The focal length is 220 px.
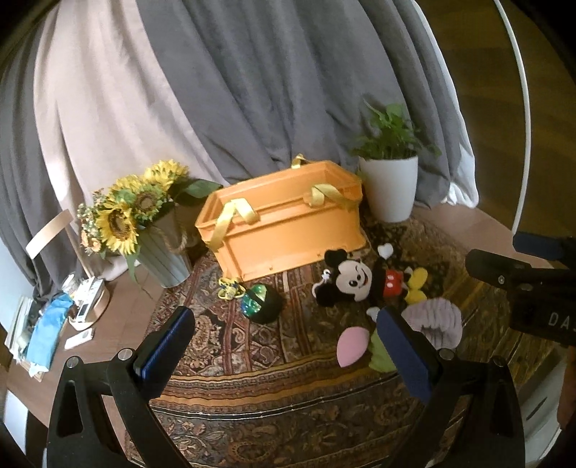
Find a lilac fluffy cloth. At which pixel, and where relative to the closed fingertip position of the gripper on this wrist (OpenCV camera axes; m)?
(437,320), offset (0.177, 0.053, 0.071)

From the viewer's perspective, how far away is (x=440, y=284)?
298mm

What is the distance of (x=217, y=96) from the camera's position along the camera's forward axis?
397 mm

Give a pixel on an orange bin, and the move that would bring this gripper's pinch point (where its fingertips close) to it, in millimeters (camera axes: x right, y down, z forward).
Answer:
(288,230), offset (6, -59, 252)

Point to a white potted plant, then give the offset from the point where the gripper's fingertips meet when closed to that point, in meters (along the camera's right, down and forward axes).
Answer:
[390, 179], offset (0.220, -0.171, 0.281)

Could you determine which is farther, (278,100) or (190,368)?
(278,100)

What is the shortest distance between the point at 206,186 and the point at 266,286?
0.303 m

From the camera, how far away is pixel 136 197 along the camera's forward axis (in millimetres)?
319

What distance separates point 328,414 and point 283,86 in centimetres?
61.6

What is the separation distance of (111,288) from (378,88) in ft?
3.082

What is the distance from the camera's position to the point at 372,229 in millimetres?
474

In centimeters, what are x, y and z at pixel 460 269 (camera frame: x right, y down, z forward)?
(31.5, 4.4, 30.4)

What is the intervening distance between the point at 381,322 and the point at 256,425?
21.8 cm

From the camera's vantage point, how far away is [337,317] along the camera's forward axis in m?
0.311

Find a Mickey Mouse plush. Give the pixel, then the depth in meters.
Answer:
(356,280), 0.302 meters

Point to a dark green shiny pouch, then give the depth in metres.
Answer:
[261, 302], 0.305 metres

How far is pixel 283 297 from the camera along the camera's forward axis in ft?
1.224

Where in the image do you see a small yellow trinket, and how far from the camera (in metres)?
(228, 288), 0.379 metres

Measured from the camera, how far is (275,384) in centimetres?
24.3

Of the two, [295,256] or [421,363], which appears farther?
[295,256]

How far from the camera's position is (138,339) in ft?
1.133

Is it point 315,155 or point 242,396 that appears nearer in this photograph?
point 242,396

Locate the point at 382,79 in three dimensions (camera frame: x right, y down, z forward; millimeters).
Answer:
(227, -386, 370)
